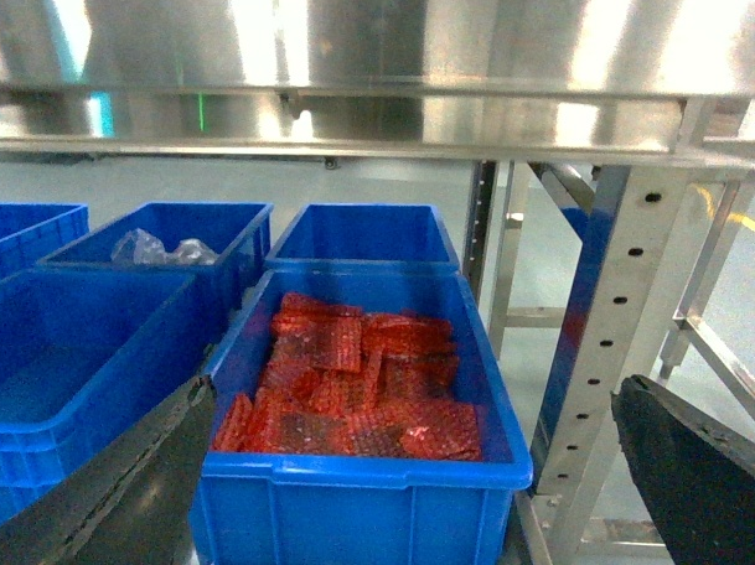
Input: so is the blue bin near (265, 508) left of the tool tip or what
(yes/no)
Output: yes
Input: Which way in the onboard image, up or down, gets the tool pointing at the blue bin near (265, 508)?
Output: down
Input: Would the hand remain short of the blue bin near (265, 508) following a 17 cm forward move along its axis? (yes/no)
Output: yes
